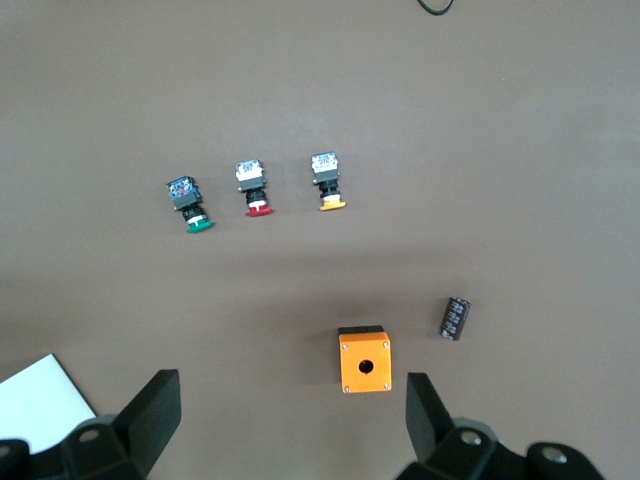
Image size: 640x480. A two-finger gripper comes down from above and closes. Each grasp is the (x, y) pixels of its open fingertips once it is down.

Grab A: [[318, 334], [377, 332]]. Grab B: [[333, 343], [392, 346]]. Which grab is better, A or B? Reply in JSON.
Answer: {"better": "B", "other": "finger_hits_object"}

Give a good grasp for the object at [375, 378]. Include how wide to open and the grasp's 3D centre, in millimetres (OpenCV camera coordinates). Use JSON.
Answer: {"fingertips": [[333, 359], [392, 356]], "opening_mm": 90, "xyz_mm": [62, 176, 587]}

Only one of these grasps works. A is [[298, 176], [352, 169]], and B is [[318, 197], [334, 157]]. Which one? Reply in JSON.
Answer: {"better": "A", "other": "finger_hits_object"}

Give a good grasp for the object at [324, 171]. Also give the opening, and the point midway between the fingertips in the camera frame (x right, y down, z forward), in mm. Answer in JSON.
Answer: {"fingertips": [[307, 185], [344, 177]], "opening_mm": 56, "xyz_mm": [6, -89, 576]}

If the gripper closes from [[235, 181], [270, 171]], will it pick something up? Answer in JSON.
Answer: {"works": true}

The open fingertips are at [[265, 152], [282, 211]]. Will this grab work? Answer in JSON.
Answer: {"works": false, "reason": "slips"}

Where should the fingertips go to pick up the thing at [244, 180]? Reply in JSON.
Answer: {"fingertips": [[234, 192], [273, 184]]}

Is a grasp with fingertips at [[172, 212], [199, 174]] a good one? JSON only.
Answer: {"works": true}

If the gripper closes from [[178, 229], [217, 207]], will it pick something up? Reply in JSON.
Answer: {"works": true}

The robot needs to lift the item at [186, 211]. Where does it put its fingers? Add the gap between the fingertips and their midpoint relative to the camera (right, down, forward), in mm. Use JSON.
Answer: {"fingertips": [[173, 213], [209, 197]], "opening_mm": 59, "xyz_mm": [-195, -54, 576]}

